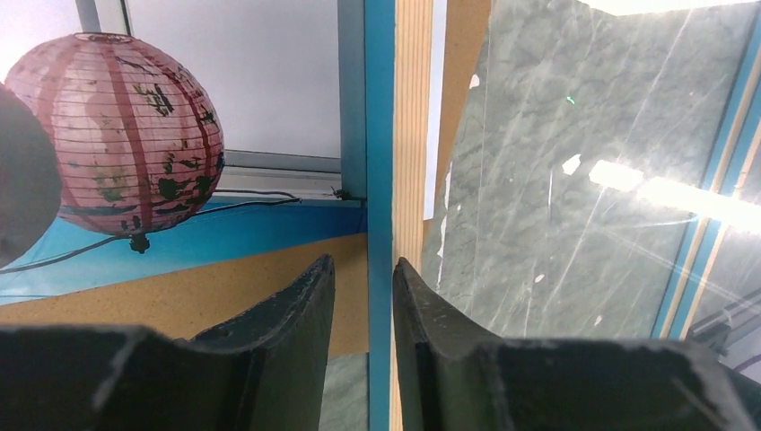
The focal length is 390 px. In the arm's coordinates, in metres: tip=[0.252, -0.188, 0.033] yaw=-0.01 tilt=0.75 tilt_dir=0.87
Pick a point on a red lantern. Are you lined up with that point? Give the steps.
Red lantern: at (119, 103)
Spot straight below the gripper: (342, 246)
Offset right in the image ≈ -0.070 m
Offset up in the image ≈ 0.060 m
Image right, in the arm's axes = (cos(yaw), sin(yaw)) = (cos(-0.01), sin(-0.01)) = (1.000, -0.010)
Image up, in the arm's axes = (-sin(yaw), cos(yaw)) = (0.010, 1.000)
Move = offset right * image right + offset up * image up = -0.070 * (1.000, -0.010) + 0.060 * (0.010, 1.000) = (-0.069, 0.061) m
Goal = tip + move = (0.252, -0.188) + (-0.069, 0.061) = (0.183, -0.127) m
Distance to move = sqrt((-0.069)^2 + 0.061^2) = 0.092 m
Lined up (within 0.02 m)? 0.092 >= 0.02, so no
